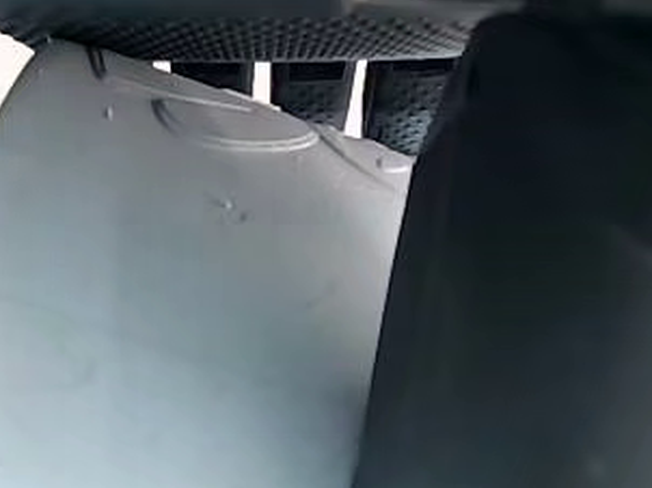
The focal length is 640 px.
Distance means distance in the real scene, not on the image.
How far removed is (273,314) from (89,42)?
0.131 ft

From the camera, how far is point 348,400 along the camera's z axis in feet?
0.235

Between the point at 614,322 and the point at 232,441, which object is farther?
the point at 232,441

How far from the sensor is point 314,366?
71 mm

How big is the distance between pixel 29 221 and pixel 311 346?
34 millimetres

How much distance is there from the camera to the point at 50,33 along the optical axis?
0.073 metres

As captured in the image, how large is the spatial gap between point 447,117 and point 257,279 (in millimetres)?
27

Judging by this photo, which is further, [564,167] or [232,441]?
[232,441]

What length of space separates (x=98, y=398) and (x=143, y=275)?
0.046ft

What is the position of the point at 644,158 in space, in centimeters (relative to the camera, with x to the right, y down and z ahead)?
(2.0, -0.6, 4.5)

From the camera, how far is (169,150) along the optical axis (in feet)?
0.244

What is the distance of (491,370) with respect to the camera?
0.053 m

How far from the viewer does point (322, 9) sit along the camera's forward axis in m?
0.062

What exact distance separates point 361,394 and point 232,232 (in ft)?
0.075

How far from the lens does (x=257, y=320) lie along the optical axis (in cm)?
7.1

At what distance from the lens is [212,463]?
6.8 cm

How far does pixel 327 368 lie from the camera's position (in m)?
0.072

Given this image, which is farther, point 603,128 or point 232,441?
point 232,441

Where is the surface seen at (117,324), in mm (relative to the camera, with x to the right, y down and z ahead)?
(-23, 9, 68)

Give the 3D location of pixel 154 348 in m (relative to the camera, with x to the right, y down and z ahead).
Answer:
(-0.019, 0.011, 0.068)
